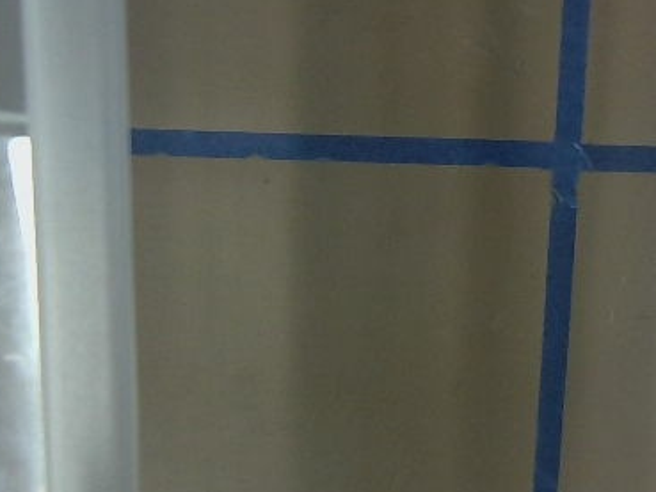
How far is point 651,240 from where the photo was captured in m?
0.300

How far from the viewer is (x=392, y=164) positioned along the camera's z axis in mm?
305

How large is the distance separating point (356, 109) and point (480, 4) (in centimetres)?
5.8

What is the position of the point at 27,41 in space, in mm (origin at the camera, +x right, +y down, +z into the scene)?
(-109, -75, 311)

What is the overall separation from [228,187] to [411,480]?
0.449 ft

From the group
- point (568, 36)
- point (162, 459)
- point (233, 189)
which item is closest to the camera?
point (568, 36)

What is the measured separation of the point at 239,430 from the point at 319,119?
5.03 inches

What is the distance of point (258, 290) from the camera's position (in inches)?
12.68

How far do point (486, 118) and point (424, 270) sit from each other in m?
0.062

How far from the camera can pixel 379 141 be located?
304 millimetres

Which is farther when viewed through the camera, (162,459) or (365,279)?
(162,459)

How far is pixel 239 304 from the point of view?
324mm

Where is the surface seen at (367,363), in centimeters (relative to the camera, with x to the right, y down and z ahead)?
(1.5, 4.6, 32.3)

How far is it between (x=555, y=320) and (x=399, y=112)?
9.9 cm

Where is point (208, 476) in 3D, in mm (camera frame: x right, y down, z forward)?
(-47, 93, 342)

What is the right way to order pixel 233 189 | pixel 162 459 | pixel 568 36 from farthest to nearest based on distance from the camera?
pixel 162 459 > pixel 233 189 > pixel 568 36

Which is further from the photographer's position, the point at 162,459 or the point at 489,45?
the point at 162,459

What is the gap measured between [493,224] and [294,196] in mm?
75

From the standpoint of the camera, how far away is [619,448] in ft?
1.045

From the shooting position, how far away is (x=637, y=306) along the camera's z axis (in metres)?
0.306

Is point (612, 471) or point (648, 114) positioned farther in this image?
point (612, 471)

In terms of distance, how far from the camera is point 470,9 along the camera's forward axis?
0.290 metres

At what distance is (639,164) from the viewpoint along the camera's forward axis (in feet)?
0.966
